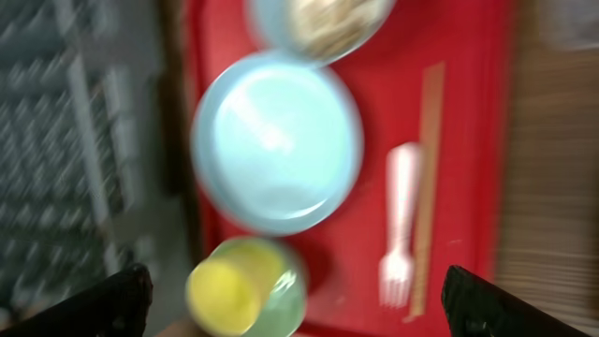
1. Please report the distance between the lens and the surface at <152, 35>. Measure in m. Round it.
0.36 meters.
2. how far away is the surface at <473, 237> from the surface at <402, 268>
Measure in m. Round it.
0.07 meters.
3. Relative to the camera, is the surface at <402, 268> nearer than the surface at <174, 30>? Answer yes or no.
Yes.
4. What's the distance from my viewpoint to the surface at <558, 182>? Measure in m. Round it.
0.25 meters.
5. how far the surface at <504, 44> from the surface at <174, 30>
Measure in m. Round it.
0.34 meters.
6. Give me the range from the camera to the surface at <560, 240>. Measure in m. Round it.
0.25 meters.
